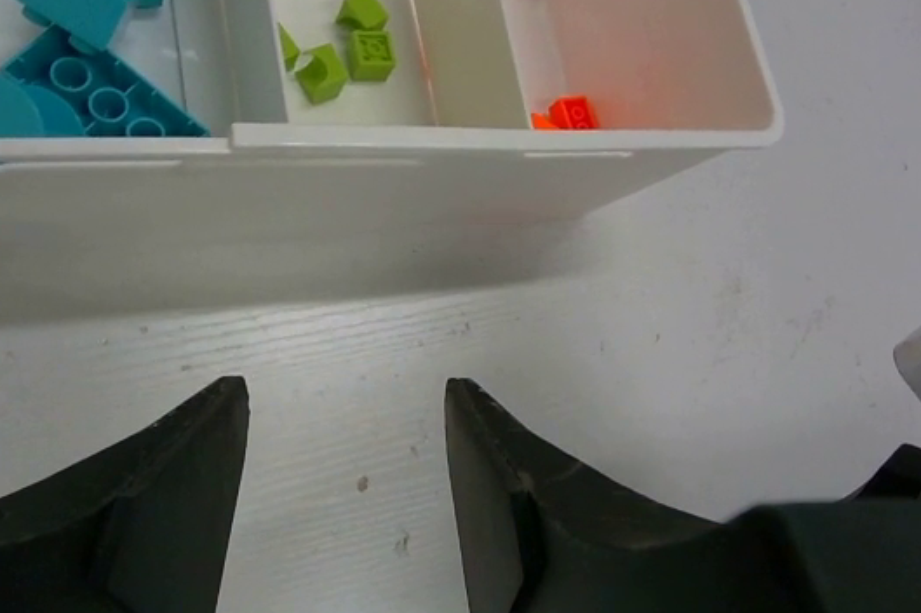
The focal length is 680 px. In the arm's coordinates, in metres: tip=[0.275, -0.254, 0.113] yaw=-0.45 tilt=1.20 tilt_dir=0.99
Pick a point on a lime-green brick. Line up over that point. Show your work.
Lime-green brick: at (321, 77)
Spot straight below the gripper: (267, 443)
Offset right in the picture ≈ 0.011 m
Offset up in the picture ≈ 0.142 m
Picture right, in the arm's axes = (cos(yaw), sin(yaw)) = (cos(-0.45), sin(-0.45)) = (0.900, -0.435)
Picture up, in the arm's axes = (-sin(yaw), cos(yaw)) = (0.435, 0.900)
Move = offset right × picture right + offset up × picture up = 0.011 × (0.900, -0.435) + 0.142 × (0.435, 0.900) = (0.072, 0.123) m
Target = tip + move = (0.275, -0.254) + (0.072, 0.123) = (0.347, -0.131) m
Distance to move = √(0.072² + 0.123²) = 0.143 m
Lined up already (within 0.02 m)? 0.143 ≥ 0.02, so no
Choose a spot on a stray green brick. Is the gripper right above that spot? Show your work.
Stray green brick: at (371, 60)
Spot straight below the gripper: (267, 443)
Offset right in the picture ≈ 0.033 m
Offset up in the picture ≈ 0.157 m
Picture right, in the arm's axes = (cos(yaw), sin(yaw)) = (cos(-0.45), sin(-0.45)) = (0.900, -0.435)
Picture up, in the arm's axes = (-sin(yaw), cos(yaw)) = (0.435, 0.900)
Move = offset right × picture right + offset up × picture up = 0.033 × (0.900, -0.435) + 0.157 × (0.435, 0.900) = (0.098, 0.127) m
Target = tip + move = (0.275, -0.254) + (0.098, 0.127) = (0.373, -0.127) m
Distance to move = √(0.098² + 0.127²) = 0.160 m
Lined up (within 0.02 m)? 0.160 ≥ 0.02, so no
